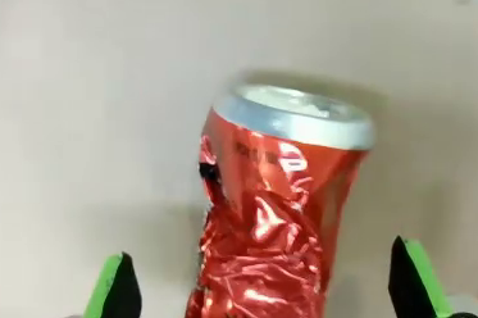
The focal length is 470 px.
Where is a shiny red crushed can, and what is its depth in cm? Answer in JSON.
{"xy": [282, 153], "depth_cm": 11.9}
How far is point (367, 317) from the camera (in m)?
0.182
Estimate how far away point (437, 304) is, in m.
0.105
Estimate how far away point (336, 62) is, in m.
0.160
